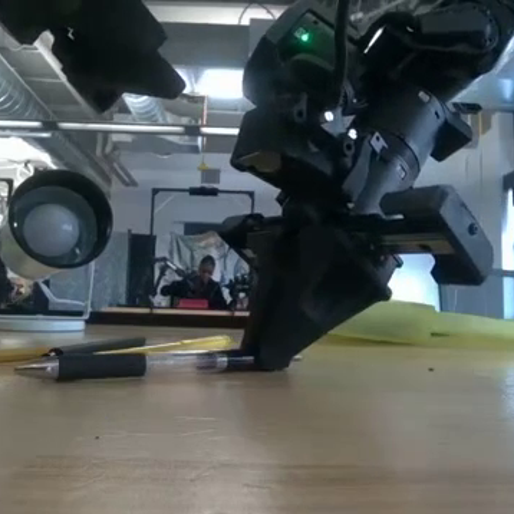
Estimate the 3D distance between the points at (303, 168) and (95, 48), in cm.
13.6
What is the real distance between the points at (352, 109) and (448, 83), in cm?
11.1
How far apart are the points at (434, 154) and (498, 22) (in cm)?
9.2
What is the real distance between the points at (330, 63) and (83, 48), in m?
0.148
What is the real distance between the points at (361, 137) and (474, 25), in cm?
10.2
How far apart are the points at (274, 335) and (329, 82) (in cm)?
16.2
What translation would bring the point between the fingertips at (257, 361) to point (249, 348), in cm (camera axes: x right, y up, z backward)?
-0.5, 0.6, -0.5
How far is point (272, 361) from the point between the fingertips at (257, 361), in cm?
1.1
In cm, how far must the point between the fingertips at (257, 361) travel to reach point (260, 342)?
1.3
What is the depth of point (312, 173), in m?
0.252
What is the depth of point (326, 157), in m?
0.246
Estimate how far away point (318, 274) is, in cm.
24.9
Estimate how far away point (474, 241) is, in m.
0.212
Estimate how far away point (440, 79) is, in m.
0.311
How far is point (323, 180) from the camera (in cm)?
26.0
